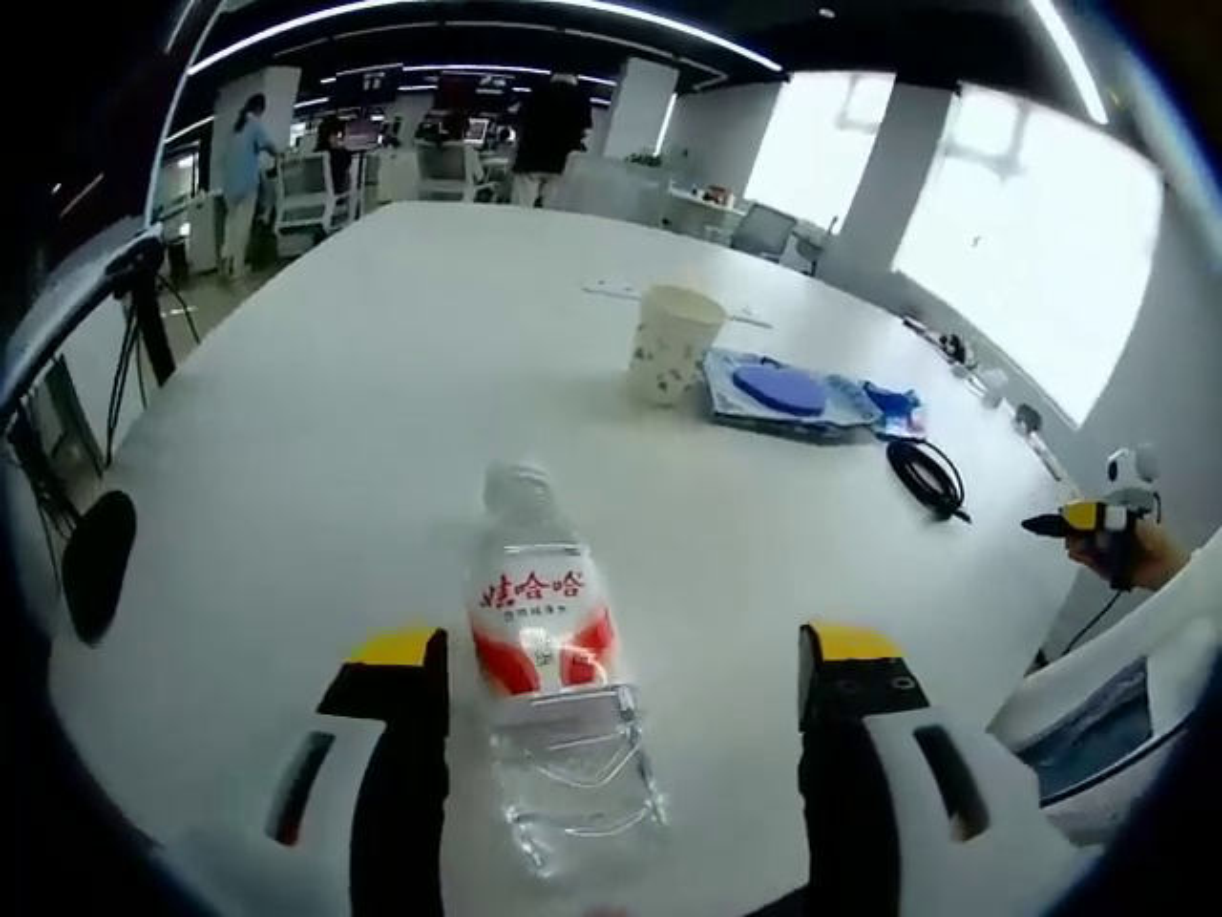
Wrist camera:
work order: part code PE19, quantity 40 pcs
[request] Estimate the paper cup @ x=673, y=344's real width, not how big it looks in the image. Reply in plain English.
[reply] The estimated width of the paper cup @ x=673, y=344 is 52 millimeters.
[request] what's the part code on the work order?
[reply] PE19
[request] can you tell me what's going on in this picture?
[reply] a gripper is reaching toward a clear plastic bottle with a red and white label on a white table in an office, with a paper cup, some blue items and a coiled black cable further back and people in the background.
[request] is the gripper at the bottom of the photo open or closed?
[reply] it's open
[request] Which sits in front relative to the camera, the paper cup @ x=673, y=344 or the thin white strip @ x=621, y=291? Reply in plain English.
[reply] Of the paper cup @ x=673, y=344 and the thin white strip @ x=621, y=291, the camera is closer to the paper cup.
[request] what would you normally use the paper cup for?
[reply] holding a drink
